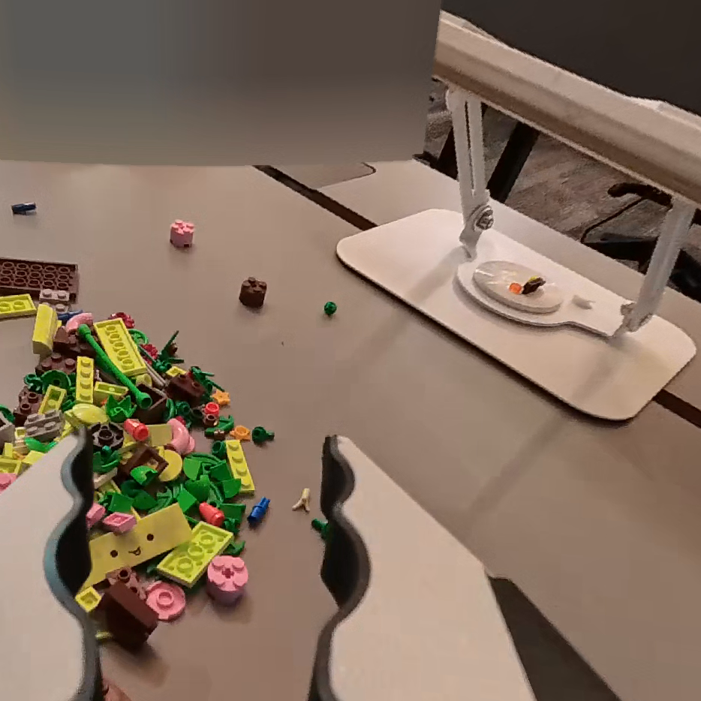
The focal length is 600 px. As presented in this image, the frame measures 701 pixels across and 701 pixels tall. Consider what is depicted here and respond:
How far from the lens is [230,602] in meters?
0.213

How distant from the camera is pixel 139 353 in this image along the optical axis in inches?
11.98

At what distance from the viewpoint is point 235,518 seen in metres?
0.242

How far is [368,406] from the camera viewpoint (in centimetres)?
34.2

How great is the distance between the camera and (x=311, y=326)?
39.0 cm

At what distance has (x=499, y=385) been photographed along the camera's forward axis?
39.6 cm
